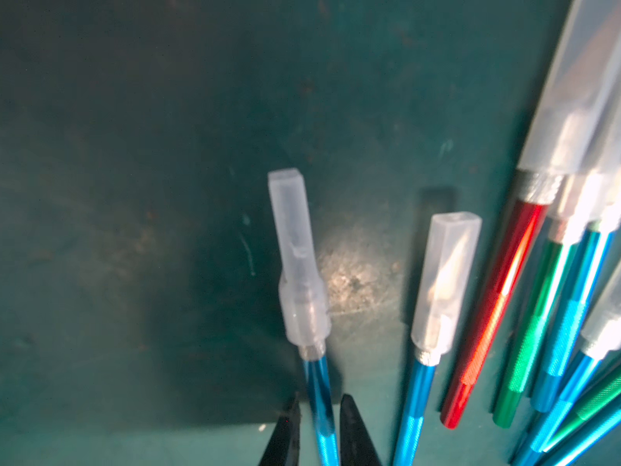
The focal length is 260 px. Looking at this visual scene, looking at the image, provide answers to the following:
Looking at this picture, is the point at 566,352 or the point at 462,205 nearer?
the point at 462,205

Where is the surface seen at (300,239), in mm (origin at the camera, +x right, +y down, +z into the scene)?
(-2, 2, 62)

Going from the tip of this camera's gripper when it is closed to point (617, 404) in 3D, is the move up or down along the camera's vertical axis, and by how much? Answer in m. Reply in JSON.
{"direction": "down", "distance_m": 0.033}

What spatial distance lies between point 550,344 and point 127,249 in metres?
0.150

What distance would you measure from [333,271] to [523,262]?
0.187 feet

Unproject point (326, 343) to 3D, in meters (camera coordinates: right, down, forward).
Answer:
(0.005, 0.033, 0.080)

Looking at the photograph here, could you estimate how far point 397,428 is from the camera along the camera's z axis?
4.22 inches

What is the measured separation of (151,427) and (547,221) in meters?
0.137

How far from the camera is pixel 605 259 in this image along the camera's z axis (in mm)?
90

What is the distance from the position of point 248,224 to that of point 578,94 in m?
0.080

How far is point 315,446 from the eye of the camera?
100 millimetres

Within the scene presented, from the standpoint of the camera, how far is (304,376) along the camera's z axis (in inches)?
3.32

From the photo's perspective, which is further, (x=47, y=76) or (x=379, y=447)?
(x=379, y=447)

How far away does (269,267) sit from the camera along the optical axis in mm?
67

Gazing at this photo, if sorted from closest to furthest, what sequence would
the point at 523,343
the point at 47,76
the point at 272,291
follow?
1. the point at 47,76
2. the point at 272,291
3. the point at 523,343

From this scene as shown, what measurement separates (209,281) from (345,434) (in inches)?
2.24

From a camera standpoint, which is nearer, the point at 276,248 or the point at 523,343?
the point at 276,248

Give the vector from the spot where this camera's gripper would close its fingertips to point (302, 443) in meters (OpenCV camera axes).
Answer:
(-0.007, 0.021, 0.005)

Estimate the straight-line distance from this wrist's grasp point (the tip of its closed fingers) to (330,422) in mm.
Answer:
9

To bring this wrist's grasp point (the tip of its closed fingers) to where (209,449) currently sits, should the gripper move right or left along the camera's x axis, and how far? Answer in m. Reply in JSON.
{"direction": "left", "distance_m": 0.040}

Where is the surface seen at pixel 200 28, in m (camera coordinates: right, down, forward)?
(-0.019, -0.033, 0.048)

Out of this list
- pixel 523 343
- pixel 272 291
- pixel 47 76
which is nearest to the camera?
pixel 47 76

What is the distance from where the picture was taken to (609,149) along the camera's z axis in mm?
63

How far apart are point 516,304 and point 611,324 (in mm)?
44

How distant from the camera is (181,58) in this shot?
0.049 meters

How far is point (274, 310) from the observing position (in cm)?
7.2

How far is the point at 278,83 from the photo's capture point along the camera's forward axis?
2.07 inches
